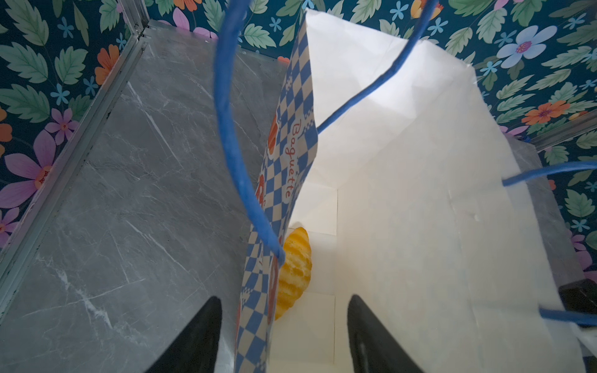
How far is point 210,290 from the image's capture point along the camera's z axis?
1.044 ft

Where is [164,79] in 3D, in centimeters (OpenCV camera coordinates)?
(-25.4, -21.2, 43.3)

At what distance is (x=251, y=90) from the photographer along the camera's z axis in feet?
1.55

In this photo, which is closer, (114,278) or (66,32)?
(114,278)

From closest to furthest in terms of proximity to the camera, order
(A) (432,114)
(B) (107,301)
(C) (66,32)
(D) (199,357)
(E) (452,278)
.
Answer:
(D) (199,357)
(E) (452,278)
(A) (432,114)
(B) (107,301)
(C) (66,32)

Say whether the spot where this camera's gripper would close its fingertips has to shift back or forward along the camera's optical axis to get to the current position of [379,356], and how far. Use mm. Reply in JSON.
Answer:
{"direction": "back", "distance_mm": 31}

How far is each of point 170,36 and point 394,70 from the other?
526mm

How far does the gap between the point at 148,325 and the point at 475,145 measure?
40.9cm

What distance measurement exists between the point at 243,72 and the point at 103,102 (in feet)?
0.93

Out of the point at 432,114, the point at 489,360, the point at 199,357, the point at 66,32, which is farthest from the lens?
the point at 66,32

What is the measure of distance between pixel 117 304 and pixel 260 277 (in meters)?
0.28

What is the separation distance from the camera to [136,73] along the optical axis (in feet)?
1.39

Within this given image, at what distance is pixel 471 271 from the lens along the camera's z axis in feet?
0.46

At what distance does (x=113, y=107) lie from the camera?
1.280 feet

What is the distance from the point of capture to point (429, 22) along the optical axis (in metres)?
0.44

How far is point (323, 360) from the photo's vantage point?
320mm

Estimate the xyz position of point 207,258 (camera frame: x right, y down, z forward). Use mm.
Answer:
(-127, 105, 332)

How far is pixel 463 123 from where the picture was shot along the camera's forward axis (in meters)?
0.15

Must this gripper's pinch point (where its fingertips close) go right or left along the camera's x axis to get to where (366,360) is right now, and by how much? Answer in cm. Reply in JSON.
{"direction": "right", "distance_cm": 2.9}

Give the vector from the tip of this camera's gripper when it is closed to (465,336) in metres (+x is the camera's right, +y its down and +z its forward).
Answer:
(0.120, 0.042, 0.045)

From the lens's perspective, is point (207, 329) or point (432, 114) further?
point (432, 114)

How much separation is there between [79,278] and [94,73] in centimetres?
37.1

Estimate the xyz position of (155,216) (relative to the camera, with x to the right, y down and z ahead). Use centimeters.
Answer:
(-21.4, 4.2, 33.7)

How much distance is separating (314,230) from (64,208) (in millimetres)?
396

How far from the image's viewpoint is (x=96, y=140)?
0.36m

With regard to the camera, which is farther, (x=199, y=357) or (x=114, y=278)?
(x=114, y=278)

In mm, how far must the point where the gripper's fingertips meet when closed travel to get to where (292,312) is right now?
275
